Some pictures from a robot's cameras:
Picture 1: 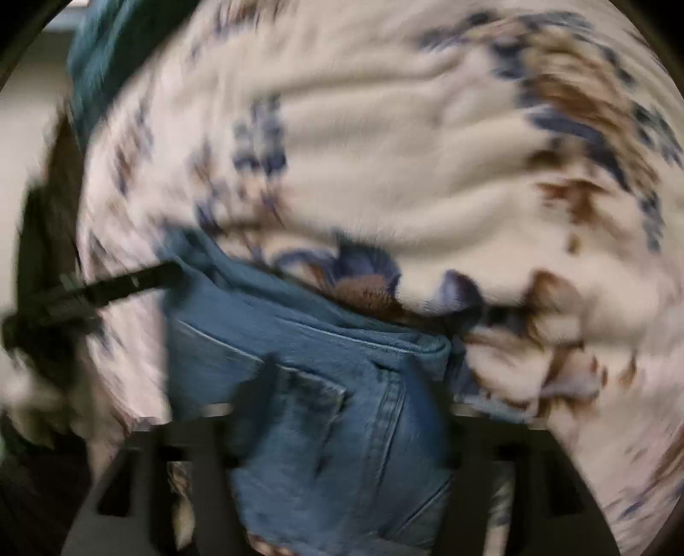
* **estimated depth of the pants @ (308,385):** 16.0 centimetres.
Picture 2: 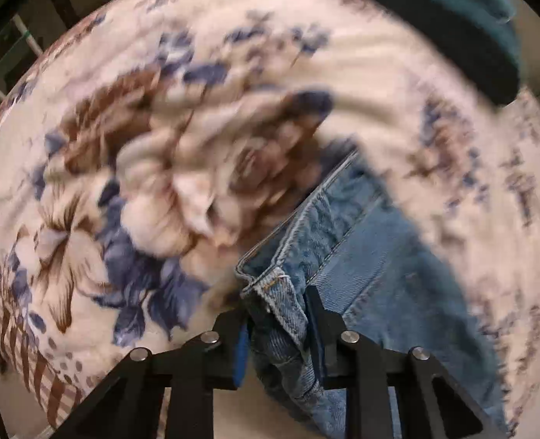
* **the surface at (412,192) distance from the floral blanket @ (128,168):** 29.1 centimetres.
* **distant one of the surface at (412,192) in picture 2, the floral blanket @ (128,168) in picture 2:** The surface at (412,192) in picture 2.
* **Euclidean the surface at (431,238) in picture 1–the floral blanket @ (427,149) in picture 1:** 5.1 centimetres.
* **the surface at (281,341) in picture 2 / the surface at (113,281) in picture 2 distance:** 16.3 centimetres.
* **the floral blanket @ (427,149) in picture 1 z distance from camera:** 12.7 centimetres.
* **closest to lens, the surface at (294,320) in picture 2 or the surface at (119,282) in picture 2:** The surface at (294,320) in picture 2.
